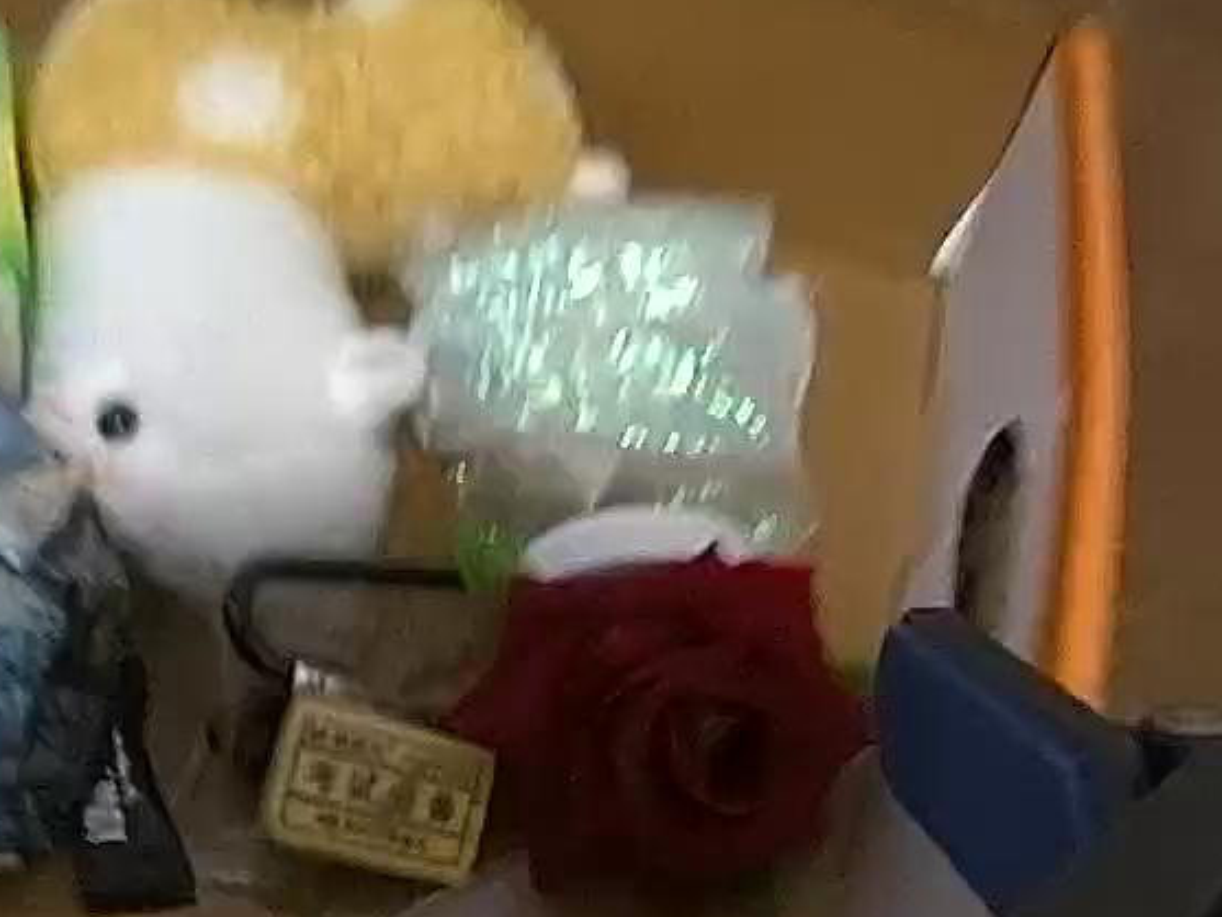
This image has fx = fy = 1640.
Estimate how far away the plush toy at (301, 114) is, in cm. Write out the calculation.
Real size ≈ 10.0 cm
Opposite edges: (29, 119), (575, 109)
Apparent size = √((575 − 29)² + (119 − 109)²) = 546 px
Distance from the camera = focal length × real size ÷ apparent size = 1640 × 10.0 ÷ 546 = 30.0 cm
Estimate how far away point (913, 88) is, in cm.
31.0
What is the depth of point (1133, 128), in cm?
39.1
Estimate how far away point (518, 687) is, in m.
0.231
